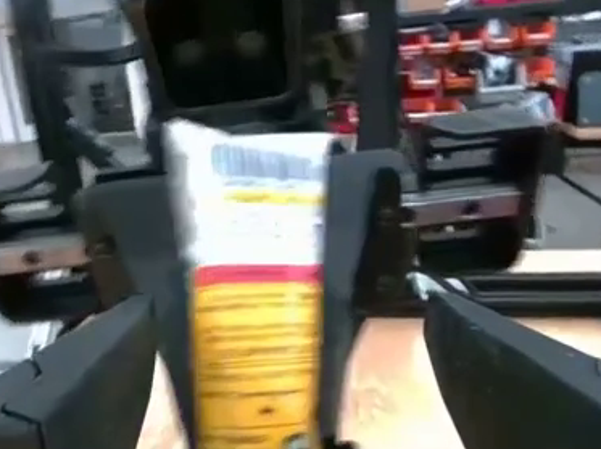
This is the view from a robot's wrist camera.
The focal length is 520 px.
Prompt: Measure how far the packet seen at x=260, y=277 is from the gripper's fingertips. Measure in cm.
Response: 1.1 cm.

